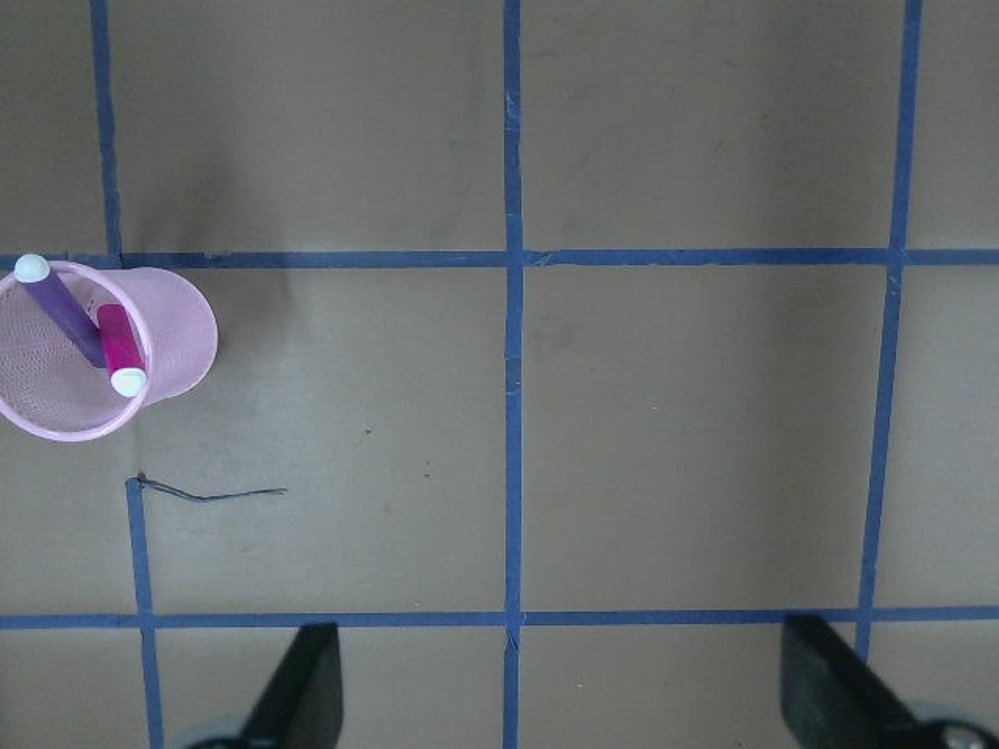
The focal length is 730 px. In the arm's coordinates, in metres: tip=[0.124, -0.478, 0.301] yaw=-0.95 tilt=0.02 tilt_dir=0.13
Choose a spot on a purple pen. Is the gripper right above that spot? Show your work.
Purple pen: at (42, 284)
Where the gripper would land: (519, 417)
Offset right in the image ≈ -0.225 m
Offset up in the image ≈ 0.087 m
Image right, in the arm's axes = (cos(yaw), sin(yaw)) = (cos(-0.95), sin(-0.95)) = (0.582, -0.813)
Image up, in the arm's axes = (-sin(yaw), cos(yaw)) = (0.813, 0.582)
Move = offset right × image right + offset up × image up = -0.225 × (0.582, -0.813) + 0.087 × (0.813, 0.582) = (-0.060, 0.234) m
New position = tip + move = (0.124, -0.478) + (-0.060, 0.234) = (0.064, -0.244) m
Distance to move = √((-0.060)² + 0.234²) = 0.242 m
Lined up (within 0.02 m)? 0.242 ≥ 0.02, so no
